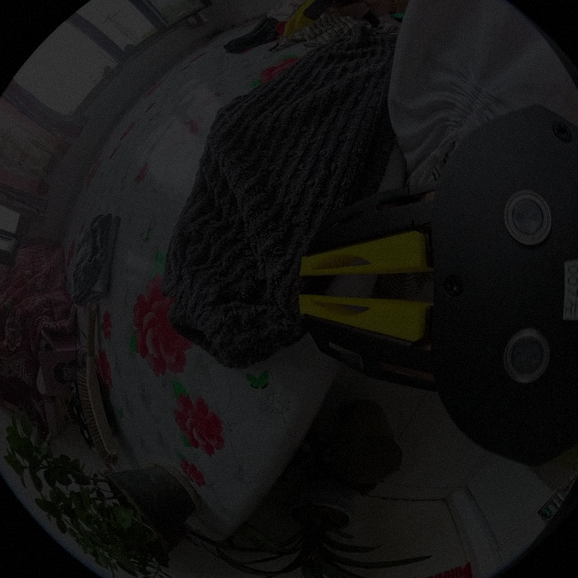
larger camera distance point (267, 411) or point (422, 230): point (267, 411)
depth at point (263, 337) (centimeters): 17.7
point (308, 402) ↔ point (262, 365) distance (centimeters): 8.2
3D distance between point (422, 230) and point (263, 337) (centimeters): 15.3
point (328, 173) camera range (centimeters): 22.5
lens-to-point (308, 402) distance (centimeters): 24.2
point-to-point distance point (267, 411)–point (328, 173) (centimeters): 33.6
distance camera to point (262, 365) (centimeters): 25.5
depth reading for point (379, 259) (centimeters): 7.2
